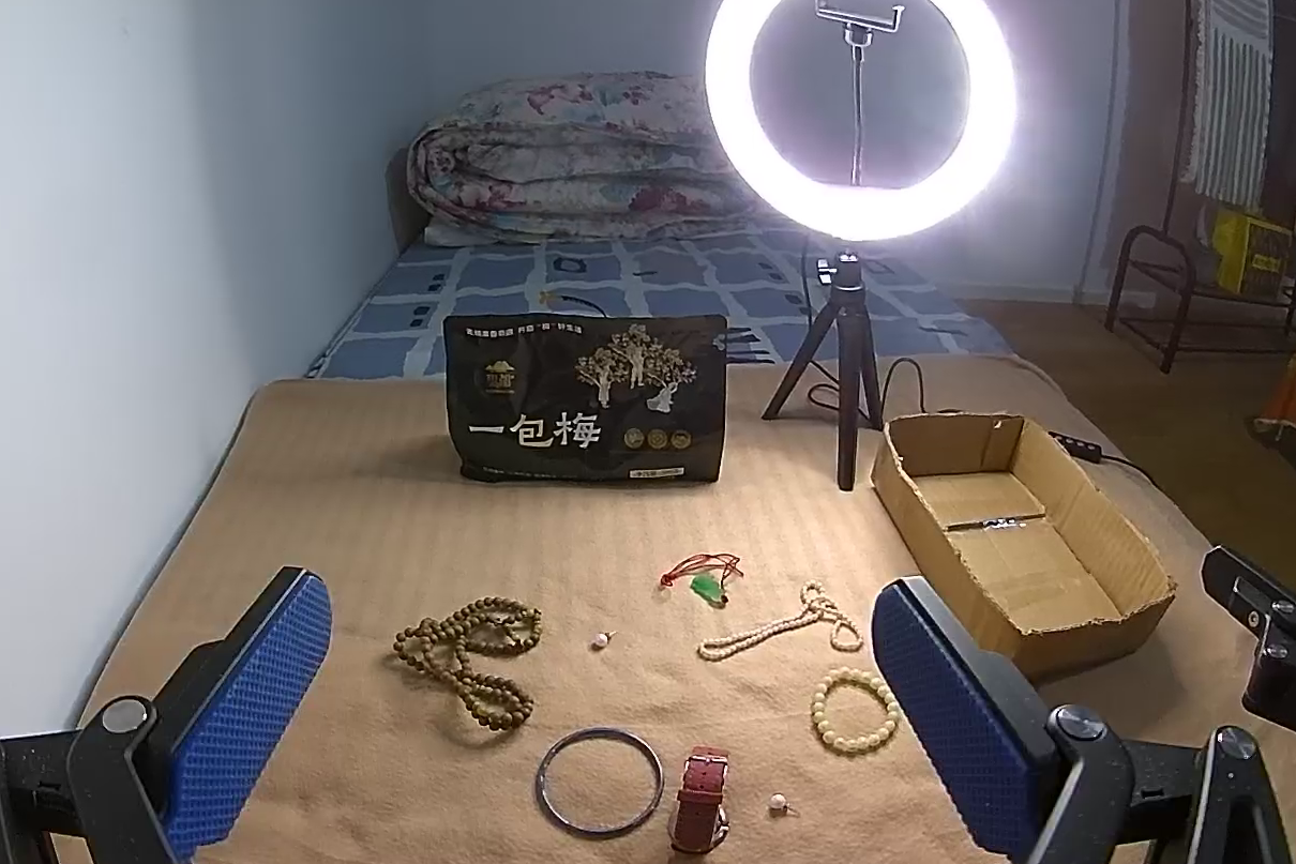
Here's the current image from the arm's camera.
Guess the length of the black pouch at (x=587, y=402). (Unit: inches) Best guess, 9.3 inches.
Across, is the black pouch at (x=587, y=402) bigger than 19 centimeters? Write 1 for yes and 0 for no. 0
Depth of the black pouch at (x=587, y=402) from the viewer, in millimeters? About 551 millimeters.
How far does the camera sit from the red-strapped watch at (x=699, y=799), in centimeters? The red-strapped watch at (x=699, y=799) sits about 26.3 centimeters away.
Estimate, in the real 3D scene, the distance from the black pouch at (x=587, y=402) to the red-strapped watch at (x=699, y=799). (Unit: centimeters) Roughly 34.4 centimeters in a straight line.
